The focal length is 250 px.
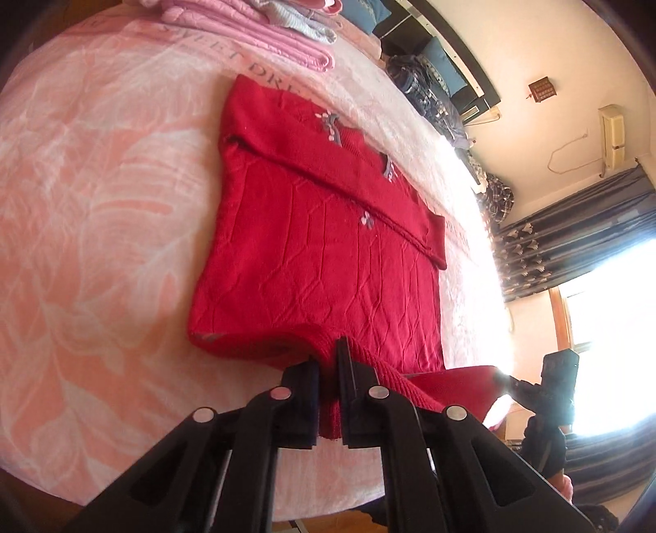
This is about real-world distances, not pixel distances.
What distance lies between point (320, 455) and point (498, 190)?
2.626 m

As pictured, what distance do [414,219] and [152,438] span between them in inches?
20.03

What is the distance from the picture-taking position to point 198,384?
6.34 inches

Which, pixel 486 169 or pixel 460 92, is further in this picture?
pixel 486 169

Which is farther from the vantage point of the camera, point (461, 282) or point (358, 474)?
point (461, 282)

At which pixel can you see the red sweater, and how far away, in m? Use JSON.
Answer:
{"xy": [320, 250], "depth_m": 0.281}

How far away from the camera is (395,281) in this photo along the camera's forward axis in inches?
14.29

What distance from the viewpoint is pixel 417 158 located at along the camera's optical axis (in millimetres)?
677

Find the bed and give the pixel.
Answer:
(94,197)

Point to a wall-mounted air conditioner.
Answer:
(613, 135)

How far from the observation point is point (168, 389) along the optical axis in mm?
145

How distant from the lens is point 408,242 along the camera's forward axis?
435 mm

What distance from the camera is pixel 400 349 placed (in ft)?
1.092

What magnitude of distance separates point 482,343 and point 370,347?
497 mm

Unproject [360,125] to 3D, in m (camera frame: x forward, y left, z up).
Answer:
(0.478, -0.073, 0.338)

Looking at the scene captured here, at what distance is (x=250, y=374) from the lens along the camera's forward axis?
0.192m

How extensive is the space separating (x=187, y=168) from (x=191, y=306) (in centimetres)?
13.4

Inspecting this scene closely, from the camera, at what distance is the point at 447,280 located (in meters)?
0.521

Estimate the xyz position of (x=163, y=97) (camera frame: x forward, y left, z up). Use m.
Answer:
(0.189, 0.193, 0.213)

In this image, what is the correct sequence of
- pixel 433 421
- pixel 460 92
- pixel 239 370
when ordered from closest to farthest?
pixel 433 421
pixel 239 370
pixel 460 92
